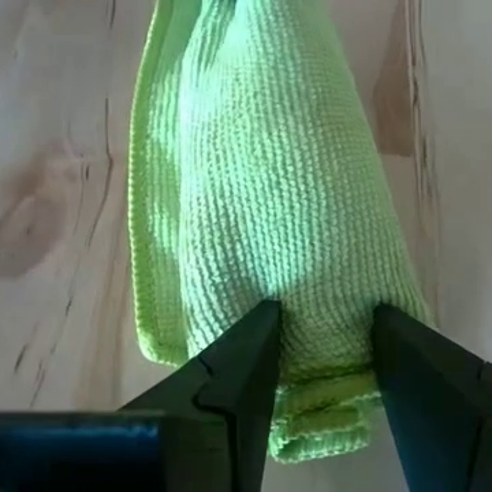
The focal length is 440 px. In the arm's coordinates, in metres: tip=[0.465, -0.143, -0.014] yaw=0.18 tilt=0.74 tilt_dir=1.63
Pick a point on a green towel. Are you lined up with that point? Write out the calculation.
Green towel: pixel (264, 223)
Spot straight below the gripper: (334, 327)
Error right in the picture: about -0.018 m
Error up in the picture: about 0.024 m
Picture right, in the arm's axes = (cos(yaw), sin(yaw)) = (cos(0.18), sin(0.18)) = (0.984, 0.179)
Picture up, in the arm's axes = (-sin(yaw), cos(yaw)) = (-0.179, 0.984)
Move = error right * picture right + error up * picture up = -0.018 * (0.984, 0.179) + 0.024 * (-0.179, 0.984) = (-0.022, 0.020) m
Goal = tip + move = (0.465, -0.143) + (-0.022, 0.020) = (0.443, -0.123) m
Length of the move = sqrt((-0.022)^2 + 0.020^2) = 0.030 m
Lined up (within 0.02 m)? 0.030 >= 0.02, so no
